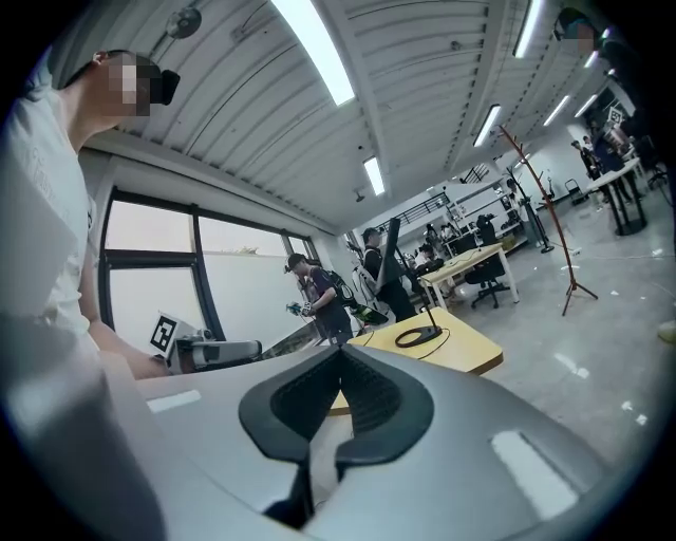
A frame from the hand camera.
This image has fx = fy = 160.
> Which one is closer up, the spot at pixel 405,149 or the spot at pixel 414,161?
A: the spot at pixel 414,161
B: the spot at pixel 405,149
B
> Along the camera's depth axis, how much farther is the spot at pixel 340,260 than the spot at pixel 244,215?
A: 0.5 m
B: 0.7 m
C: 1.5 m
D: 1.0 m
C
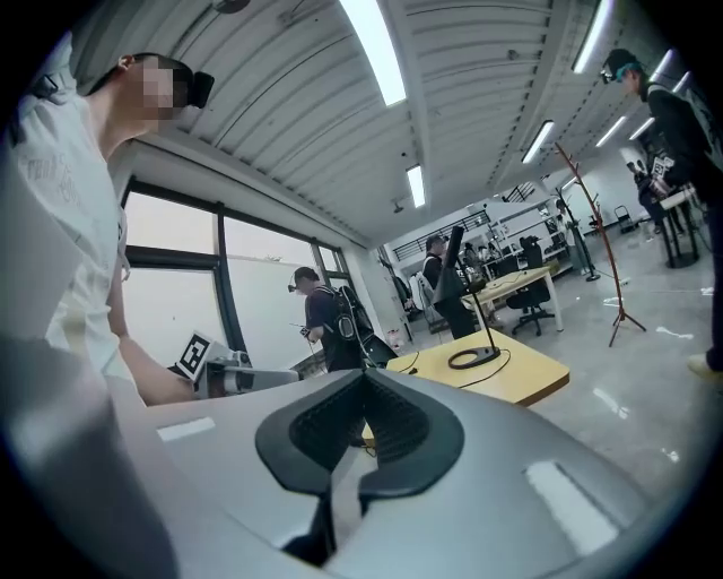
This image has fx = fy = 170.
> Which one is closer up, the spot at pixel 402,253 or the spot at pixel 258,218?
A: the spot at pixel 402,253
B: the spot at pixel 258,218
B
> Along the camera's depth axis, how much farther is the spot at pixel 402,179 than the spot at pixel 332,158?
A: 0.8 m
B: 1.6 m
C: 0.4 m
A
